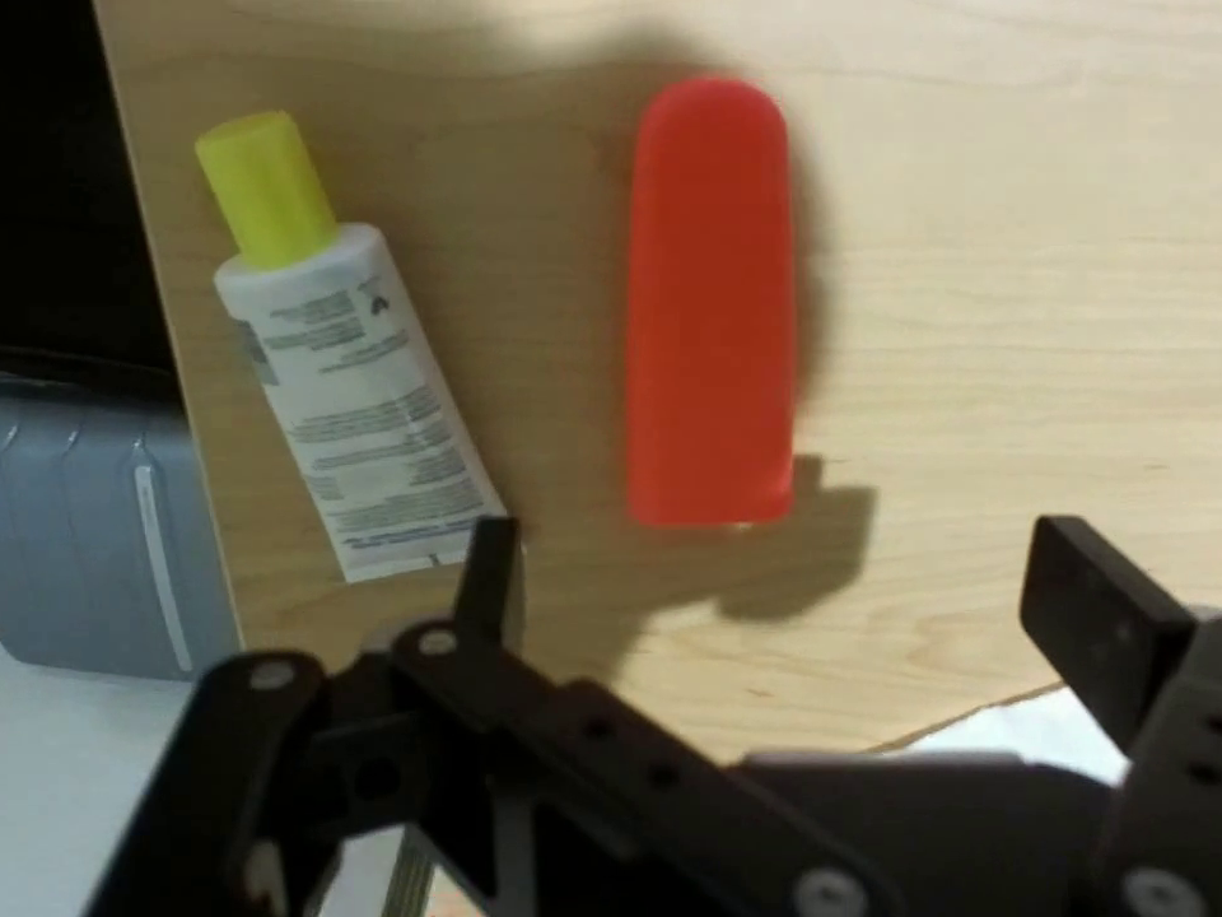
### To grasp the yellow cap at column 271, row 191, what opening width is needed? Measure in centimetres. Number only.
2.1

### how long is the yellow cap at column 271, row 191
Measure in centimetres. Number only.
3.1

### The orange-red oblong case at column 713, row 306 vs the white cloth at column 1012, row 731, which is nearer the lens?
orange-red oblong case

